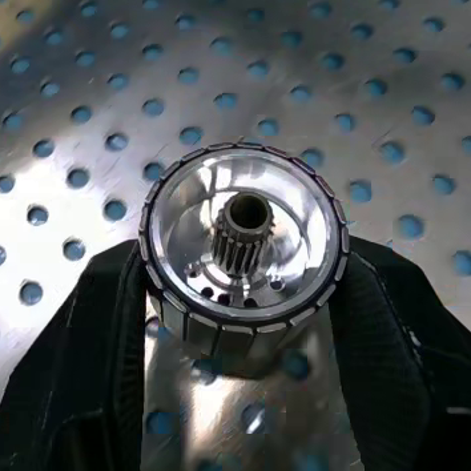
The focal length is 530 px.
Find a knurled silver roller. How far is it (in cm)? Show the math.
Location: (242, 233)
Edge pixels: (163, 176), (311, 316)
Span in the image = sqrt((311 - 163)**2 + (316 - 176)**2) = 204 px
True span ~ 3.6 cm
Depth = focal length * true span / span in the image = 530 * 3.6 / 204 = 9.4 cm
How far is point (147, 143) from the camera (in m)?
0.150
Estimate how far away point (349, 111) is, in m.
0.150
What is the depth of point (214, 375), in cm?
11.8
